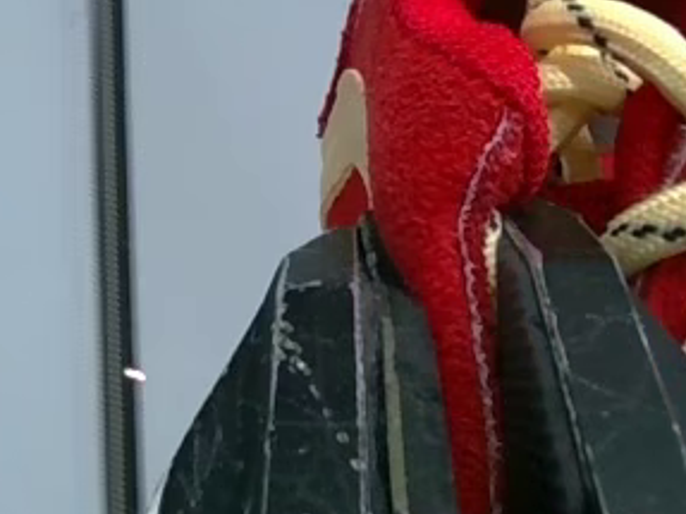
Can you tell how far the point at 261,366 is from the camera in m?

0.070

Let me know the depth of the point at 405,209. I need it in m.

0.081

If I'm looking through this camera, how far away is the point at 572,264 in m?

0.078

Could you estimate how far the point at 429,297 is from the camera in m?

0.078

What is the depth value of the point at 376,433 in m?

0.065

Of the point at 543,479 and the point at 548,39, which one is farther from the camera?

point at 548,39

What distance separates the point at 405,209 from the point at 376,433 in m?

0.023

